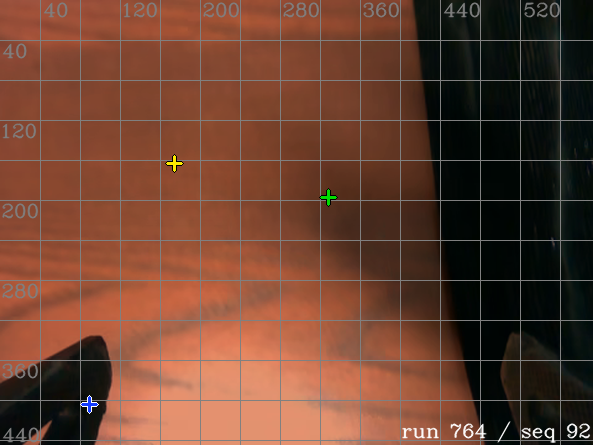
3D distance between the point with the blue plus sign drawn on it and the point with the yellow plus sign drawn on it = 21 cm
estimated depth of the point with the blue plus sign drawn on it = 9 cm
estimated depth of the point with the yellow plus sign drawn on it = 28 cm
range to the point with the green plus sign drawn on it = 26 cm
